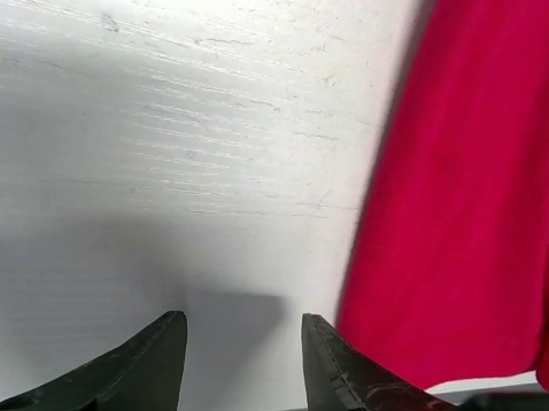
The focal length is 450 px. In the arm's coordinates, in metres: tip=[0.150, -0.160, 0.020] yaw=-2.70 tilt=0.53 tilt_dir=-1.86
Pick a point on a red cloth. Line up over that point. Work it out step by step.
Red cloth: pixel (492, 268)
Where the gripper would land: (232, 308)
Error right in the picture ≈ 0.106 m
Error up in the picture ≈ 0.001 m
Picture right, in the arm's axes = (cos(yaw), sin(yaw)) = (cos(-2.70), sin(-2.70)) = (-0.904, -0.427)
Picture up, in the arm's axes = (-sin(yaw), cos(yaw)) = (0.427, -0.904)
Move = error right × picture right + error up × picture up = 0.106 × (-0.904, -0.427) + 0.001 × (0.427, -0.904) = (-0.095, -0.046) m
New position = tip + move = (0.150, -0.160) + (-0.095, -0.046) = (0.055, -0.206) m
Length of the move = √((-0.095)² + (-0.046)²) = 0.106 m
Already lined up (within 0.02 m)? 0.106 ≥ 0.02, so no
